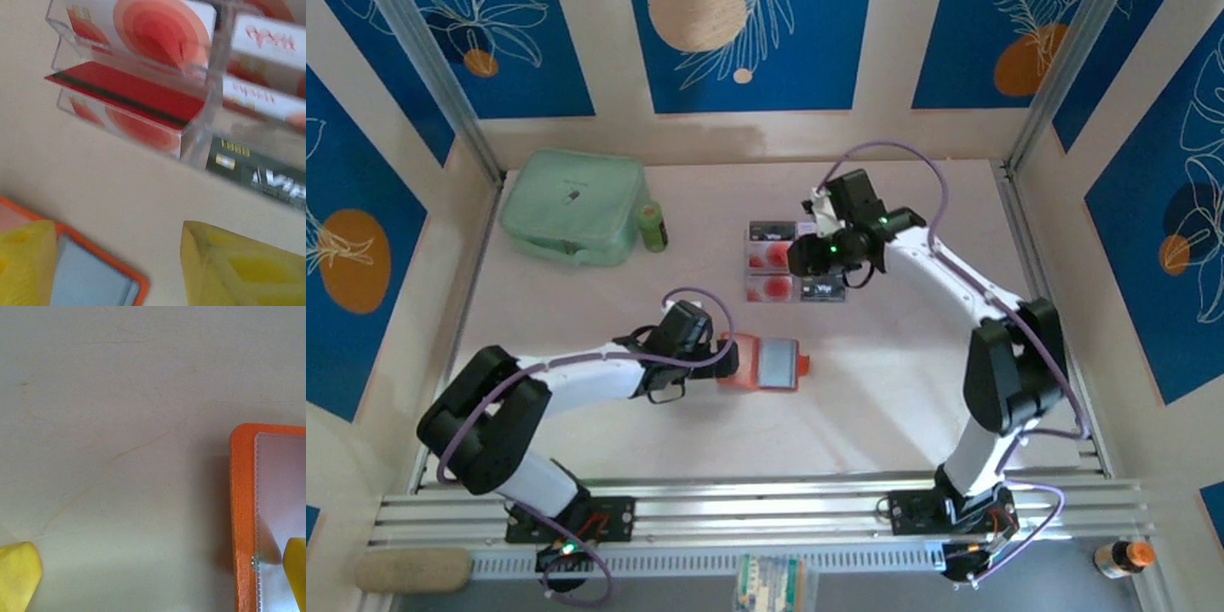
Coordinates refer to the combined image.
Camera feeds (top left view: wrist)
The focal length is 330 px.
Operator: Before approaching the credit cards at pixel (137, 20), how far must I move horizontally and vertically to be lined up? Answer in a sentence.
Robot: To point right at the credit cards at pixel (137, 20), I need to shift 0.9 cm to the right and 4.1 cm up.
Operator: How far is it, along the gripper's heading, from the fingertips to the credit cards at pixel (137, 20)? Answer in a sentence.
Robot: Depth-wise, along the approach, the credit cards at pixel (137, 20) lies in front of the fingers by 10.0 cm.
